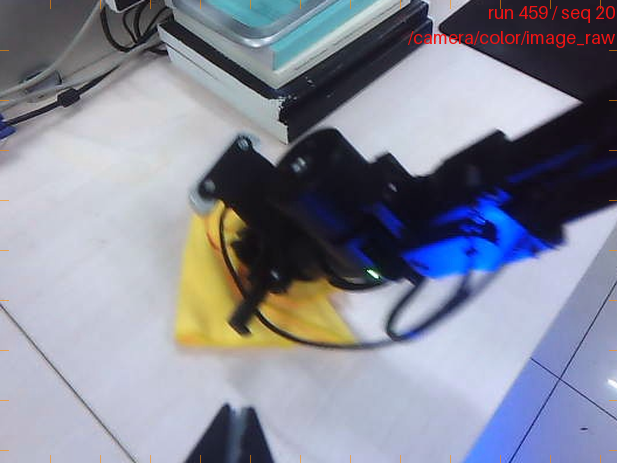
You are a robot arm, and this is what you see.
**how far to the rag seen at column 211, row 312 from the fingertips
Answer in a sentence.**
The Euclidean distance from the gripper fingertips to the rag seen at column 211, row 312 is 37.3 cm.

